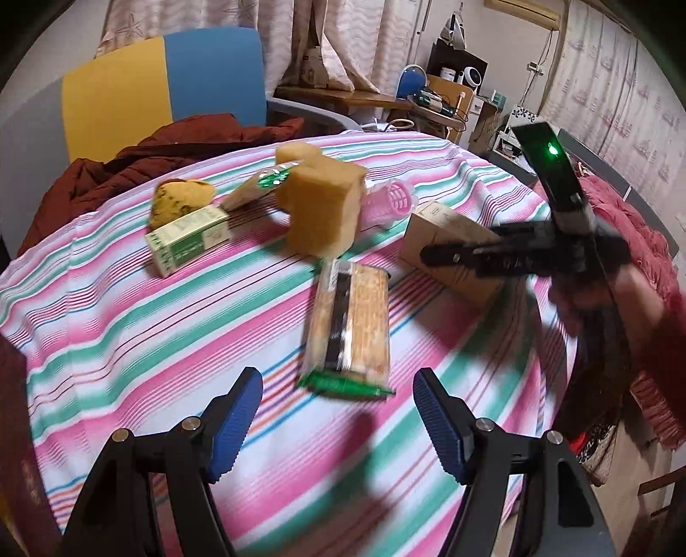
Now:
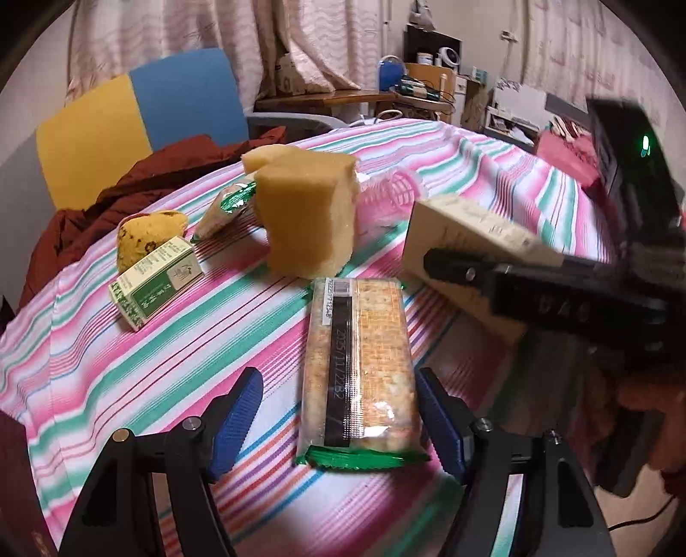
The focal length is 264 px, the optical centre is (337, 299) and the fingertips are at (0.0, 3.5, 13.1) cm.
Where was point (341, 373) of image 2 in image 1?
[339, 324]
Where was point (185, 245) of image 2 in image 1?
[220, 213]
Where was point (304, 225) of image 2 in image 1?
[324, 215]
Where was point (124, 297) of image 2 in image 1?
[163, 247]
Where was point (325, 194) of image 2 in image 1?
[340, 194]
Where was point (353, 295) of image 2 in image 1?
[352, 274]
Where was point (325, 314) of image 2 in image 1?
[330, 283]
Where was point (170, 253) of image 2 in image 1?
[207, 218]
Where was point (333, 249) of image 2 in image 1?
[340, 237]
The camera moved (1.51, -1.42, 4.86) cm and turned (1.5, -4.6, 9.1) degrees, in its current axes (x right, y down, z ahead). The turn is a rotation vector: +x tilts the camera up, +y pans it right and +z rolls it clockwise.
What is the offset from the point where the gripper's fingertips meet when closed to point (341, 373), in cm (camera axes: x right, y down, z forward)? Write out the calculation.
Same point in image 1: (339, 324)
Lens distortion: small
Corrected for the turn = (339, 324) rotated by (-1.5, 4.6, -9.1) degrees = (365, 329)
Shift in y = 329 - 373 = -44 px
Pixels from centre = 329 - 299 = 30 px
Depth = (focal length * move down - pixels from centre * move ahead) / shift = (264 * (-1.42) - 30 * 4.86) / (-44) = (-374.88 - 145.8) / (-44) = -520.68 / (-44) = 11.8 cm
Right of the camera = (x - centre x) * depth / focal length = (341 - 337) * 11.8 / 264 = 0.2 cm
Down from the camera = (y - centre y) * depth / focal length = (373 - 299) * 11.8 / 264 = 3.3 cm
Offset = (right, down, depth) - fingertips = (0.2, 3.3, 11.8) - (0.0, 3.5, 13.1) = (0.2, -0.2, -1.3) cm
Is that point where the fingertips would close? yes
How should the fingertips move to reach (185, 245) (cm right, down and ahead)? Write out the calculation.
Same point in image 1: (220, 213)
Lens distortion: too large to triangulate
Depth ≈ 16.5 cm
Right of the camera ≈ -11.0 cm
Down from the camera ≈ -3.9 cm
Offset = (right, down, depth) - fingertips = (-11.0, -3.9, 16.5) - (0.0, 3.5, 13.1) = (-11.0, -7.4, 3.4) cm
Is that point where the fingertips would close? no
